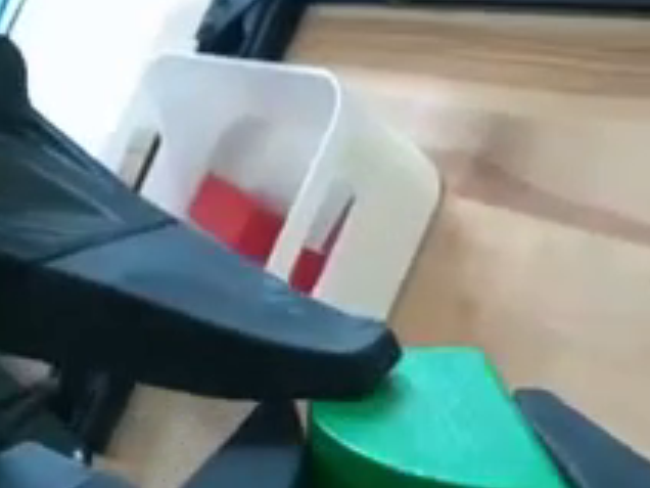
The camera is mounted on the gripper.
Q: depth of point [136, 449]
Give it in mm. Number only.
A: 586
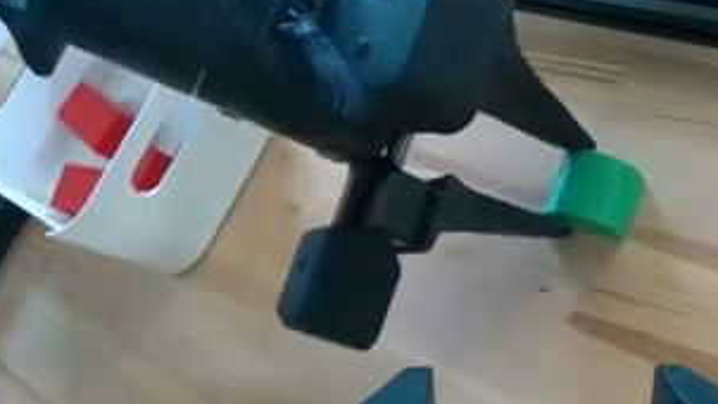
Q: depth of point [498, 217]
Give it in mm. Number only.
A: 306
